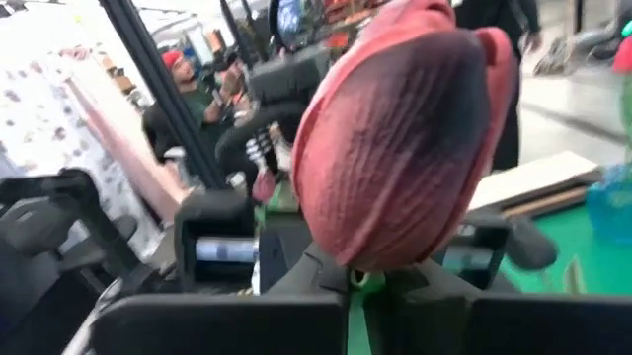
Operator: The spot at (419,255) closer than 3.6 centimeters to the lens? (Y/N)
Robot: N.
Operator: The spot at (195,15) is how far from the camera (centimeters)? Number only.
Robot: 421
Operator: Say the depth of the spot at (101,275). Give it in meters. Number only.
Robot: 2.19
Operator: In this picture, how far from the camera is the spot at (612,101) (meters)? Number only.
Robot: 2.50
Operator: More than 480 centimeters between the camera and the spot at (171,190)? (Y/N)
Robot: N.
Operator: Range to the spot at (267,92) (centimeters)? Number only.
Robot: 23
